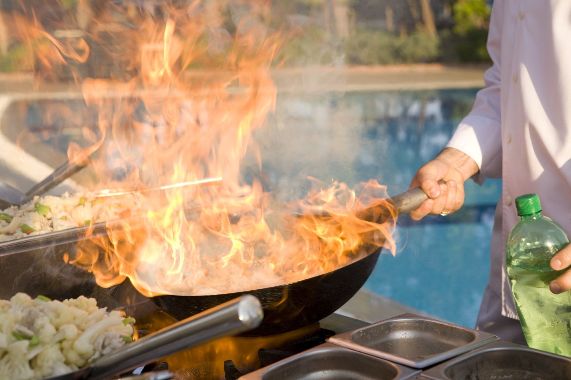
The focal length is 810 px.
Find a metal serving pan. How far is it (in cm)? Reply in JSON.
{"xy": [332, 367], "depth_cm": 86.3}
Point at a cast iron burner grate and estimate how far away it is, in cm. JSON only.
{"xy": [279, 353], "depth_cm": 92.3}
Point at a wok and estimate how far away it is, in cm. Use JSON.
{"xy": [306, 291], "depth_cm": 92.6}
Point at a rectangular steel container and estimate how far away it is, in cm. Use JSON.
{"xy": [413, 340], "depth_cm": 92.1}
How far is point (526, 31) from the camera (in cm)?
118.9
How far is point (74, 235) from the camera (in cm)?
115.3
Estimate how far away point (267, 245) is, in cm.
119.0
